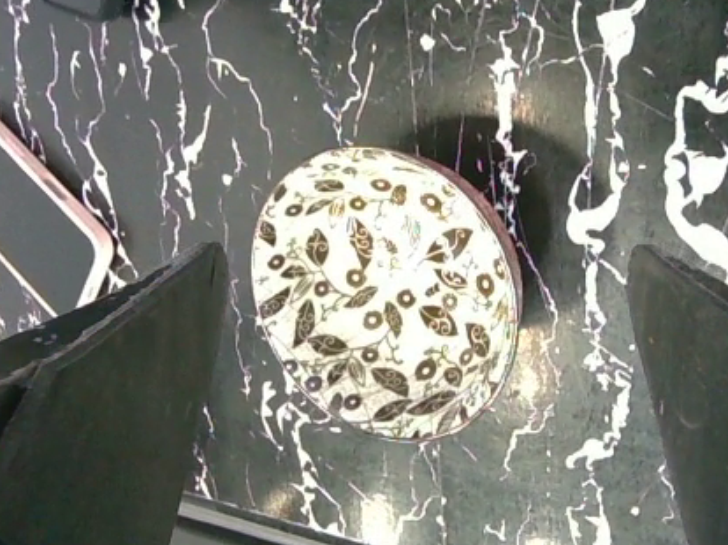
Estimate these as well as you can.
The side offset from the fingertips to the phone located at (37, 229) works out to 0.240 meters to the left.
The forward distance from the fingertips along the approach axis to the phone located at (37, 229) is 0.162 meters.
